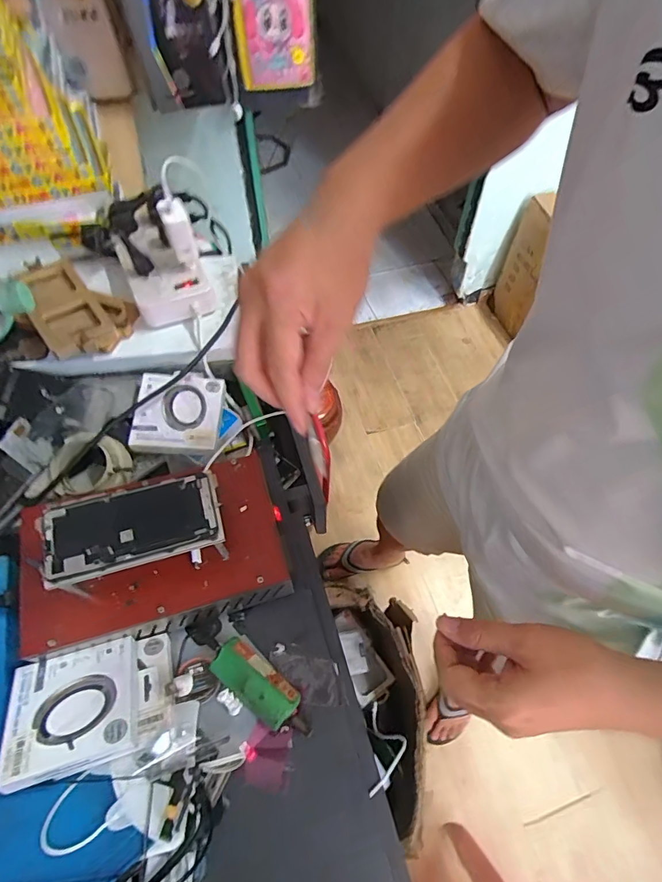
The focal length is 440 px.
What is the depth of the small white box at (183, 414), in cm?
57.9
